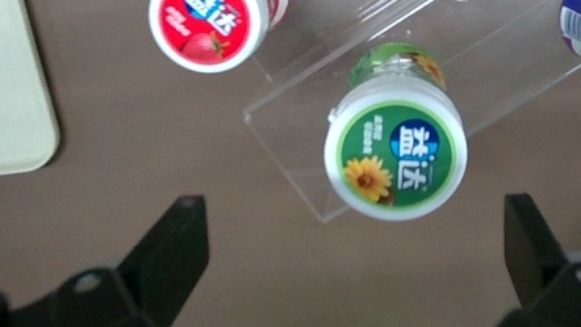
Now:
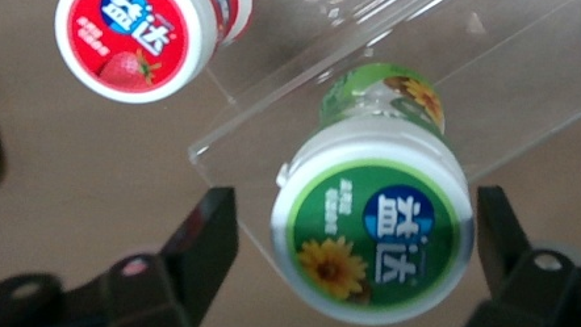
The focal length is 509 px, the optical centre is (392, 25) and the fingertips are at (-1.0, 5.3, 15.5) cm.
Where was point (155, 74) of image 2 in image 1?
[225, 50]
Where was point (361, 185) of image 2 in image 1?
[388, 119]
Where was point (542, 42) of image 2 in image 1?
[522, 27]
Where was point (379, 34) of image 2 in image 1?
[396, 20]
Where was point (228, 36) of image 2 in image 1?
[271, 23]
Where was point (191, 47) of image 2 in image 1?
[252, 30]
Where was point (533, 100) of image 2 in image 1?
[515, 72]
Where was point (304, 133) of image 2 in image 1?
[336, 97]
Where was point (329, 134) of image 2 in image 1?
[364, 86]
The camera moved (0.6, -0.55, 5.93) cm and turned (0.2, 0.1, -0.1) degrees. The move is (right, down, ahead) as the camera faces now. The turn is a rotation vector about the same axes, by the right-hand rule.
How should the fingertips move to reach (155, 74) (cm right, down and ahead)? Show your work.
Same point in image 1: (225, 50)
Lens distortion: small
Without the rotation = (225, 50) rotated by (-0.2, -0.1, 0.1) degrees = (224, 52)
Parallax in x = 224 - 155 = 69 px
Pixels from centre = 224 - 392 = -168 px
Depth = (focal length * move right - pixels from centre * move ahead) / parallax = (509 * 0.6 - (-168) * 5.93) / 69 = (305.4 - (-996.24)) / 69 = 1301.64 / 69 = 18.9 cm
Right of the camera = (x - centre x) * depth / focal length = (155 - 392) * 18.9 / 509 = -8.8 cm
Down from the camera = (y - centre y) * depth / focal length = (74 - 25) * 18.9 / 509 = 1.8 cm
From the fingertips = (right, down, depth) - fingertips = (-8.8, 1.8, 18.9) - (-1.0, 5.3, 15.5) = (-7.8, -3.5, 3.4) cm
If I closed now, would that point be between the fingertips? no
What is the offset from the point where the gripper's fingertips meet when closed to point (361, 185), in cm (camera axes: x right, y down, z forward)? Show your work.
Same point in image 1: (388, 119)
Lens distortion: small
Without the rotation = (388, 119) rotated by (-0.2, -0.1, 0.1) degrees = (387, 121)
Parallax in y = 121 - 185 = -64 px
Pixels from centre = 121 - 25 = 96 px
Depth = (focal length * move down - pixels from centre * move ahead) / parallax = (509 * (-0.55) - 96 * 5.93) / (-64) = (-279.95 - 569.28) / (-64) = -849.23 / (-64) = 13.3 cm
Right of the camera = (x - centre x) * depth / focal length = (361 - 392) * 13.3 / 509 = -0.8 cm
Down from the camera = (y - centre y) * depth / focal length = (185 - 25) * 13.3 / 509 = 4.2 cm
From the fingertips = (right, down, depth) - fingertips = (-0.8, 4.2, 13.3) - (-1.0, 5.3, 15.5) = (0.2, -1.1, -2.2) cm
If I closed now, would that point be between the fingertips? maybe
